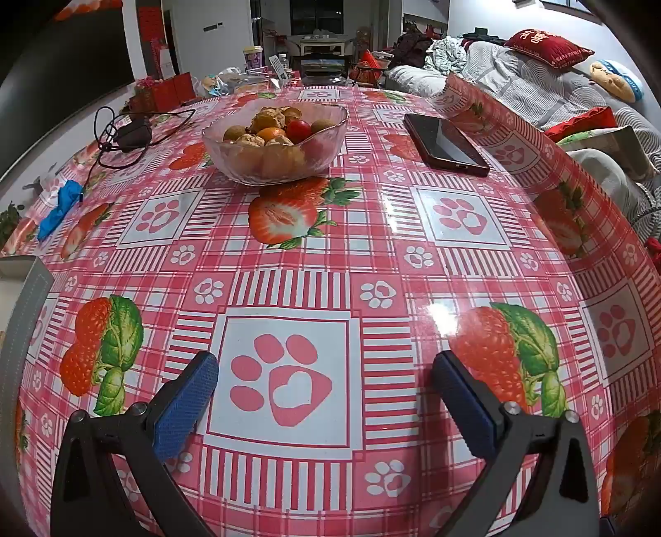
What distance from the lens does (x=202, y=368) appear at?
0.301 ft

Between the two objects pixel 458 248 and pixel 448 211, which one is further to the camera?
pixel 448 211

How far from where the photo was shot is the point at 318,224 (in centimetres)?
16.7

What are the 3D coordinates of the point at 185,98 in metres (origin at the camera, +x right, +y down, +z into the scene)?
(-1.456, -1.924, 1.842)

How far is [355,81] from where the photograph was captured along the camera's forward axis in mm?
1694

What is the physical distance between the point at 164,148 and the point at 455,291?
39.6 centimetres

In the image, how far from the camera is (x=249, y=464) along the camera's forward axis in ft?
0.277

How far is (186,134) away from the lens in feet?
0.990

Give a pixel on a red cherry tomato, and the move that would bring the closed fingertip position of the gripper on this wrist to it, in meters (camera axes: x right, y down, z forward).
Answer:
(298, 130), offset (-0.021, -0.164, 0.058)

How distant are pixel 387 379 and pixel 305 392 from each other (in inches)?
1.47

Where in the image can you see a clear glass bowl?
(275, 143)

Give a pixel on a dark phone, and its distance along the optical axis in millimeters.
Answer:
[444, 145], 235 millimeters

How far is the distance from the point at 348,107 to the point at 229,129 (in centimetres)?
23.4

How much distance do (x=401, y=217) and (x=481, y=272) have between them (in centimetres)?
6.8

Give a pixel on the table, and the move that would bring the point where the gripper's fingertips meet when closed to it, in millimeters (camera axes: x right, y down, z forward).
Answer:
[372, 256], offset (29, -50, 19)

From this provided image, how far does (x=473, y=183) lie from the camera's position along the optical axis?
0.205m

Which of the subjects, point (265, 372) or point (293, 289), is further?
point (293, 289)

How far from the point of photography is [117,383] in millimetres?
100

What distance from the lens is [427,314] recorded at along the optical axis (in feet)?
0.416

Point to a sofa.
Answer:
(537,91)

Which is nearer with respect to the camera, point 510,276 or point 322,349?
point 322,349

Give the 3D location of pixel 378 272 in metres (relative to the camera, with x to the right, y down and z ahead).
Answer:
(0.031, -0.006, 0.143)
